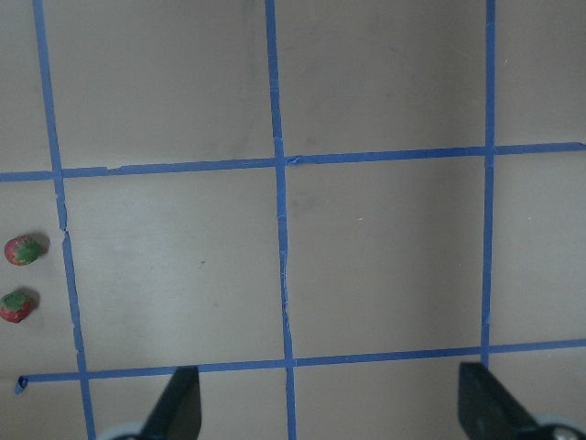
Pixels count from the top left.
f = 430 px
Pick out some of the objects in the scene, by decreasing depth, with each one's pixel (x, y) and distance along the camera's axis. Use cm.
- red strawberry: [15, 306], 46.6 cm
- red strawberry: [20, 250], 45.0 cm

